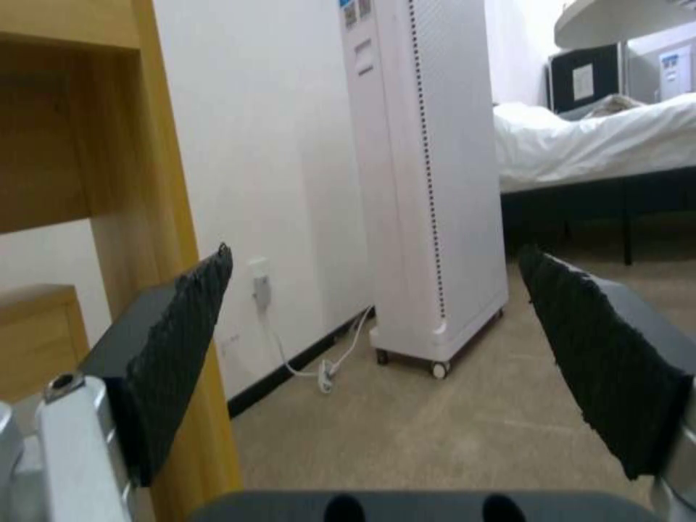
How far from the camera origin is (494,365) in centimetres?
126.6

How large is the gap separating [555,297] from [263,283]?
127.0 cm

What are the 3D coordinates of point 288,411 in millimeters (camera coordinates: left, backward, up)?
(211, -1226, -395)

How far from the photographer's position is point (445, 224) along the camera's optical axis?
1.180 m

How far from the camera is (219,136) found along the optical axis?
3.987ft

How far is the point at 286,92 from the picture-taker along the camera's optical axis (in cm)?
143.5

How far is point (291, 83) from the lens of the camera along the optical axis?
1456mm

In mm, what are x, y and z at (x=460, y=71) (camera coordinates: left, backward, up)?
(-397, -1252, 503)

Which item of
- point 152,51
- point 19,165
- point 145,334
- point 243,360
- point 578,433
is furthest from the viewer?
point 243,360

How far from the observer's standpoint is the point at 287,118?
4.714 feet

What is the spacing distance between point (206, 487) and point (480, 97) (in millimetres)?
1335

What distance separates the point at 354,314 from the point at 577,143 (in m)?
1.220

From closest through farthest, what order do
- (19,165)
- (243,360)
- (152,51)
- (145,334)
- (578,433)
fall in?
(145,334), (152,51), (19,165), (578,433), (243,360)

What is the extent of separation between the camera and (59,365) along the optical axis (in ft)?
1.524

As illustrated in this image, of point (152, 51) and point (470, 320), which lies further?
point (470, 320)

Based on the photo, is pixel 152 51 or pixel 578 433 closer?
pixel 152 51

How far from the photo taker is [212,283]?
0.112 metres

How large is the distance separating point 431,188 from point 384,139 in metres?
0.186

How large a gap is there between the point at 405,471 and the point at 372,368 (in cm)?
50.8

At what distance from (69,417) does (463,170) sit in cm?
131.4

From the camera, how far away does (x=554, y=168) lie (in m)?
1.758

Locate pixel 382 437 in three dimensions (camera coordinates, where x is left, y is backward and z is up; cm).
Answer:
(-9.8, -103.1, -39.0)

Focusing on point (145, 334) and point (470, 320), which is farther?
point (470, 320)
